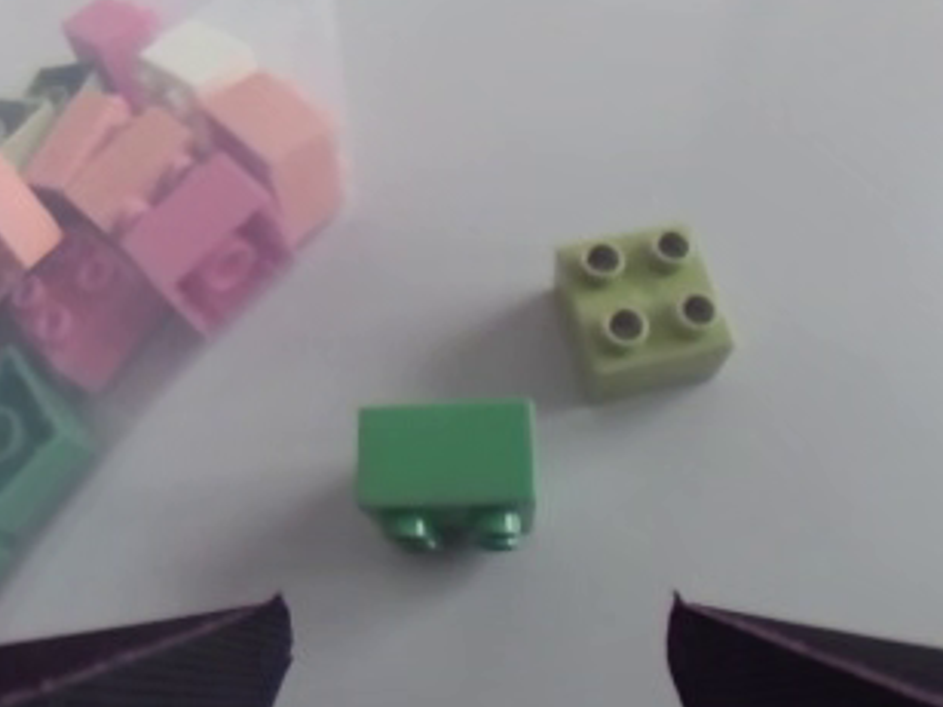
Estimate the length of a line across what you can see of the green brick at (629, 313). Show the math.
Physical span ≈ 3.3 cm
Opposite edges: (567, 335), (713, 286)
Span in the image = √((713 − 567)² + (335 − 286)²) = 154 px
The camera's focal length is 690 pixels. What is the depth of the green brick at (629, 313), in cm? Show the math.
Distance = focal length × physical span ÷ span in the image = 690 × 3.3 ÷ 154 = 14.8 cm
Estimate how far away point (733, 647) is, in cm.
8.2
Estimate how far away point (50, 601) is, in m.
0.149
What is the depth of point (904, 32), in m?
0.187
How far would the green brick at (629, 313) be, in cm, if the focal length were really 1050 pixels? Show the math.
Distance = focal length × physical span ÷ span in the image = 1050 × 3.3 ÷ 154 = 22.5 cm
